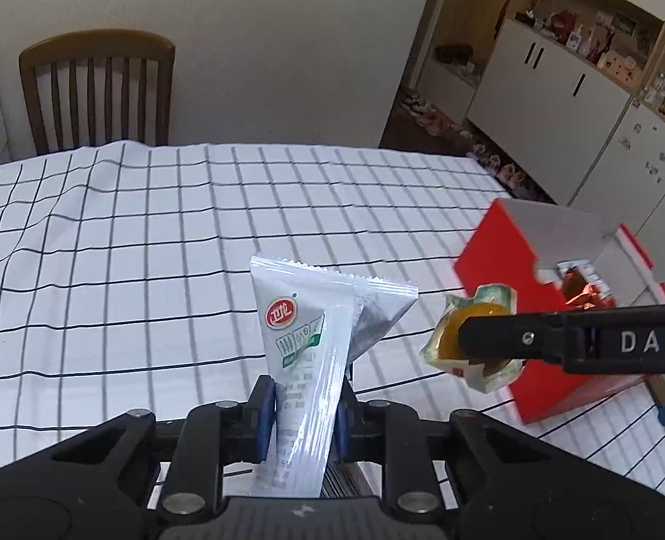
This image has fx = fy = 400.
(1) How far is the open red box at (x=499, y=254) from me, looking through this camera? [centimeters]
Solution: 38.5cm.
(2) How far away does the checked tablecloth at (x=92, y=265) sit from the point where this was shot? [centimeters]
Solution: 33.8cm.
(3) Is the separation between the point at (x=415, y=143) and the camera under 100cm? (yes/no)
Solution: No.
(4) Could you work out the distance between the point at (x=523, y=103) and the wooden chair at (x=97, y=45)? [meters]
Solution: 2.193m.
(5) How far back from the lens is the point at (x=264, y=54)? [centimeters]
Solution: 104.1cm.
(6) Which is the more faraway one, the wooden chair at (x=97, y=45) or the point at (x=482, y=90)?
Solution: The point at (x=482, y=90).
